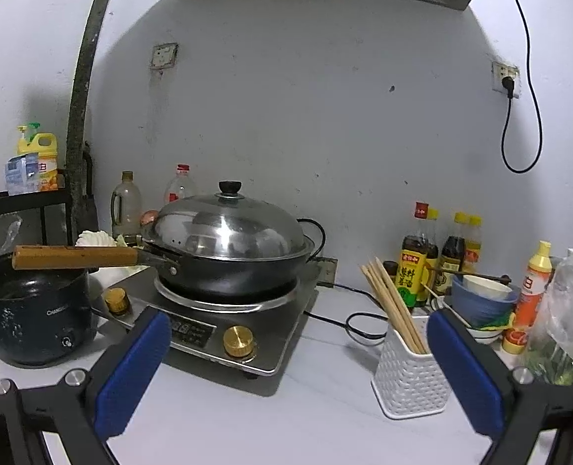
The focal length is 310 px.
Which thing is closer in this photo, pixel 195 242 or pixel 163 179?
pixel 195 242

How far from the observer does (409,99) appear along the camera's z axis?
0.685m

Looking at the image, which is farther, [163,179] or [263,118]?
[163,179]

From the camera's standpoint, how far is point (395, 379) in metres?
0.352

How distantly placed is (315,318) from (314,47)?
683 mm

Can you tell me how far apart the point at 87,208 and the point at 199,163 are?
0.458 m

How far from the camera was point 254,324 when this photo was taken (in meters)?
0.440

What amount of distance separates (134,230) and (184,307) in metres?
0.501

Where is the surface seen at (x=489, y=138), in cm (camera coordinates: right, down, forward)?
(53.8, -24.6, 65.2)

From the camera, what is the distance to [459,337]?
8.6 centimetres

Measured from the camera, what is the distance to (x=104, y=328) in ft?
1.580

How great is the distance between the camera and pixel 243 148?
2.641 ft

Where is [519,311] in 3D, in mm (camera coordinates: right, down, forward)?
(462, 163, 466)

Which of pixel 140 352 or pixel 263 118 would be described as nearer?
pixel 140 352

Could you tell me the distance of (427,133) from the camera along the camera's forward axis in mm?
693

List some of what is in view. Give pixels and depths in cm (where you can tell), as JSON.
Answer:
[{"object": "induction cooker", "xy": [227, 326]}, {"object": "dark pot", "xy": [32, 310]}, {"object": "lidded wok", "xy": [227, 245], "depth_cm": 45.4}, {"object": "chopsticks", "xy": [393, 303], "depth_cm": 40.4}]

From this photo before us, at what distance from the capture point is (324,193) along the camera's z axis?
78.3 centimetres

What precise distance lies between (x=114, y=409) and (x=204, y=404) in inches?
13.79
